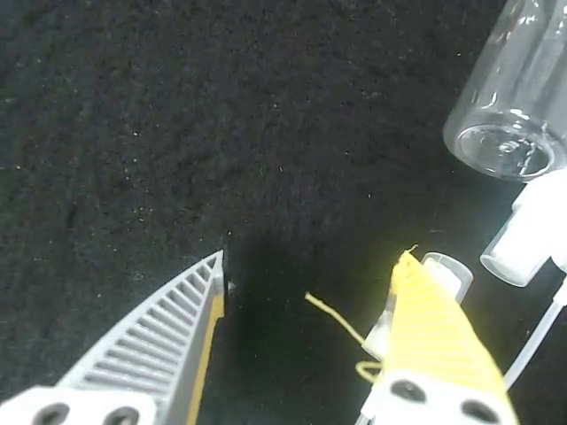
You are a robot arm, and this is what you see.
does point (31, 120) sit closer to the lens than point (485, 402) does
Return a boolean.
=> false
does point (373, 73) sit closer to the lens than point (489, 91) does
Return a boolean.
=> false
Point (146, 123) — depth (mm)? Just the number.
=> 149
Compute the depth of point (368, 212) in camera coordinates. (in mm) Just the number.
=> 150
